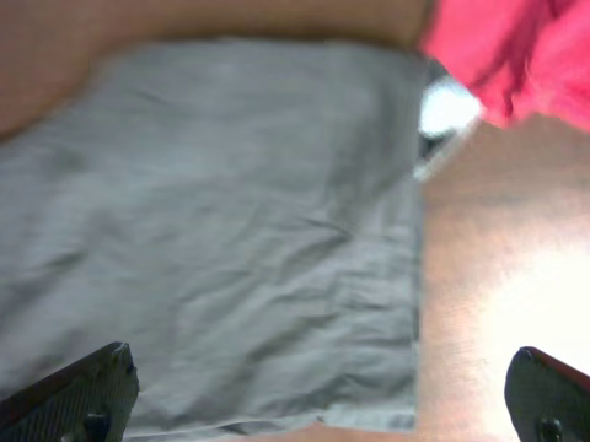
**How far is the spot at x=488, y=344 from me, looking through this camera?**
302 millimeters.

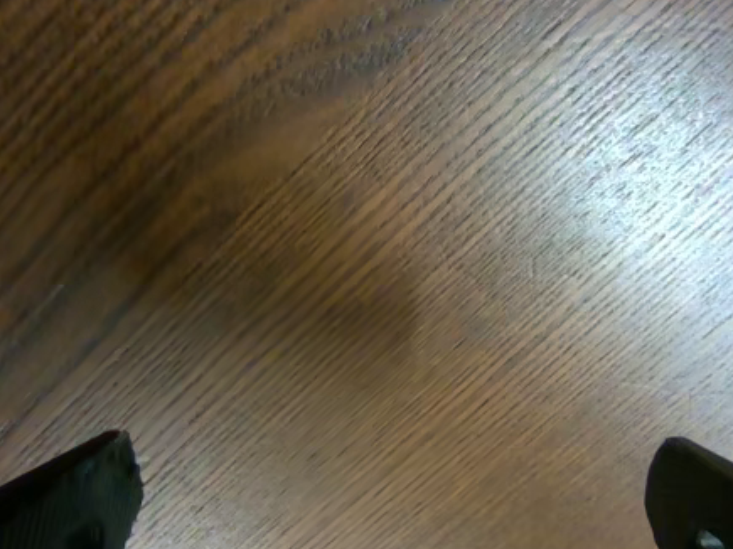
**How far is the spot at x=492, y=95 from me, looking through this camera?**
106 millimeters.

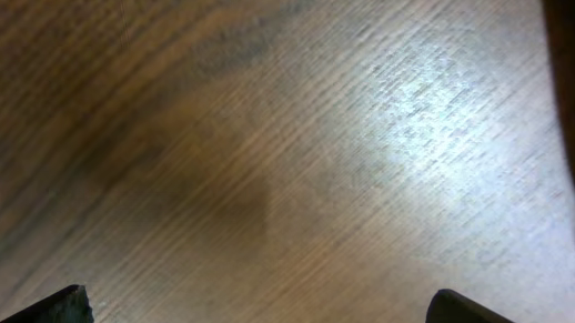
**How far is the spot at x=361, y=32 from me, looking through this camera?**
113 millimeters.

